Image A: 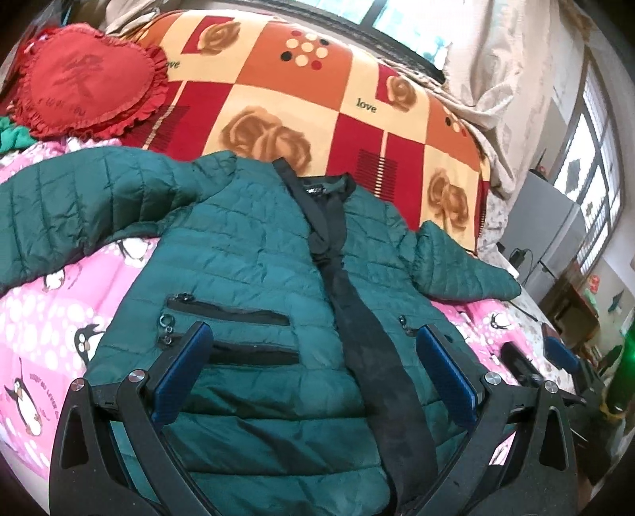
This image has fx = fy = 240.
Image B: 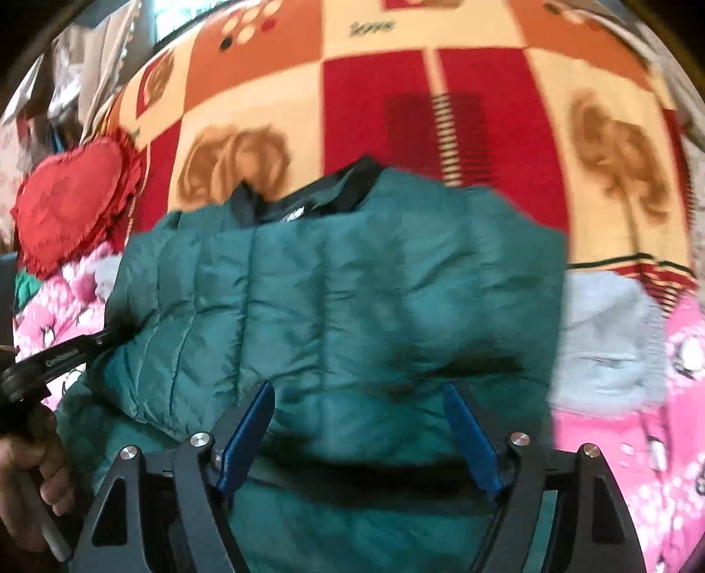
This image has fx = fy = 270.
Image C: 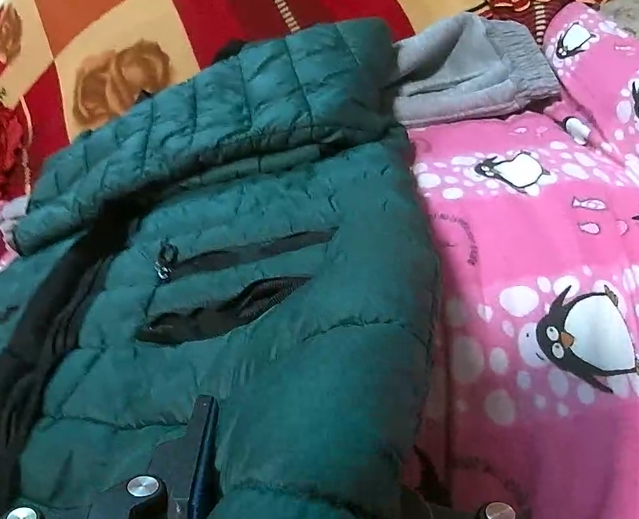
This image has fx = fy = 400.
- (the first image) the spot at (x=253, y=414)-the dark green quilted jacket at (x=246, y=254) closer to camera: spot at (x=253, y=414)
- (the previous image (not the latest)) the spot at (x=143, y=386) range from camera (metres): 0.17
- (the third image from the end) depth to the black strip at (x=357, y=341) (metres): 0.23
